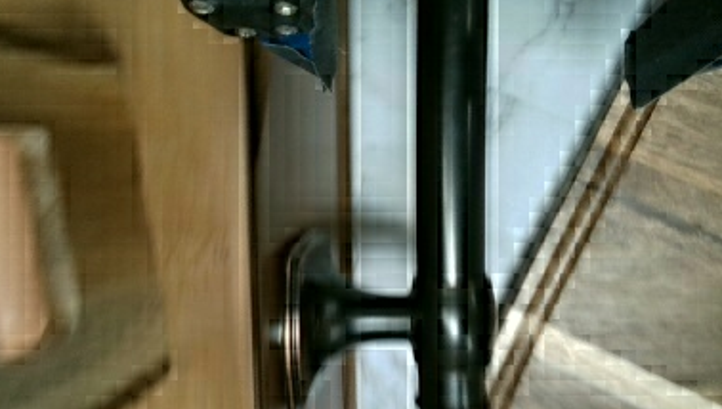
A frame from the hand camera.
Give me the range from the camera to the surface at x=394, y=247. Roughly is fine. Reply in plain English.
The surface at x=394, y=247 sits about 26cm away.
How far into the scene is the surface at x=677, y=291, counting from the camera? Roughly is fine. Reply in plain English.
Around 23cm.
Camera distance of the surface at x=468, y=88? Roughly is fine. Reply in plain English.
About 18cm.
